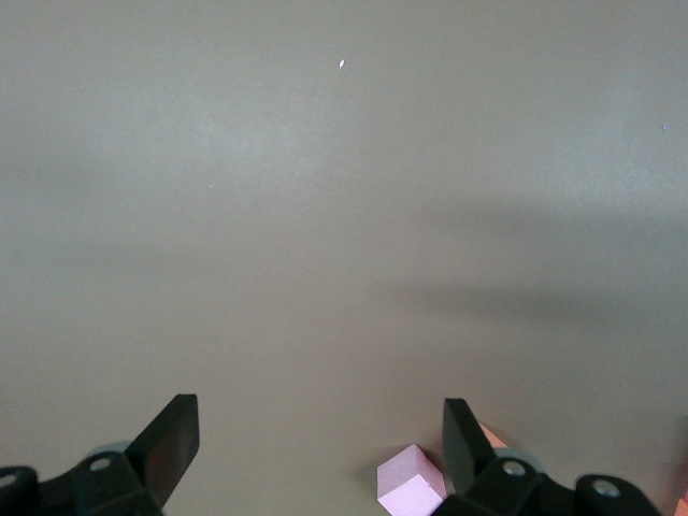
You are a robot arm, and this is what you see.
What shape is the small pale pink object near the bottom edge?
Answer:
Cube
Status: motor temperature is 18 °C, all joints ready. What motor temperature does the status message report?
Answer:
18 °C
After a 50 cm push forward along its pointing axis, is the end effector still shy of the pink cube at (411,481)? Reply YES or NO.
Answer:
NO
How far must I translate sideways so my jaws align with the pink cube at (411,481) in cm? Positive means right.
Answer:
8.6
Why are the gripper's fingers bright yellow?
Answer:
They aren't yellow; they're black.
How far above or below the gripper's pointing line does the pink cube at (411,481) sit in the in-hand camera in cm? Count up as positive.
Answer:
-22.5
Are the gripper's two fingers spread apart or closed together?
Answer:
Spread apart
